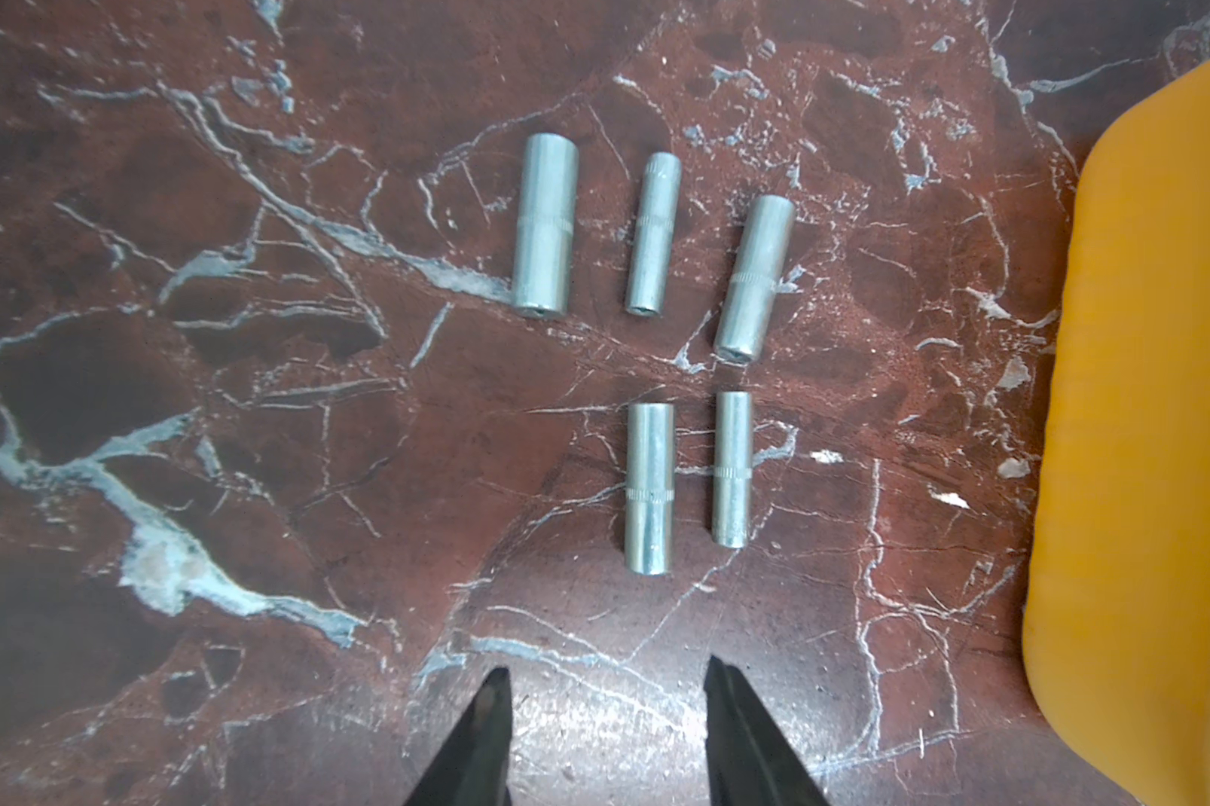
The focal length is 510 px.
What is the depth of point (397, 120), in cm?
15.5
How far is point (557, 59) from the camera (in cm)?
16.3
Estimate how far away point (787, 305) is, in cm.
17.2
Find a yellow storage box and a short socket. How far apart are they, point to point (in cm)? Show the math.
Yellow storage box: pixel (1188, 492), depth: about 13.1 cm
Short socket: pixel (550, 156), depth: about 14.6 cm
Offset in the image plane: about 19.0 cm
Depth offset = 14.6 - 13.1 = 1.5 cm
Total distance = sqrt(offset in the image plane^2 + depth offset^2) = sqrt(19.0^2 + 1.5^2) = 19.1 cm
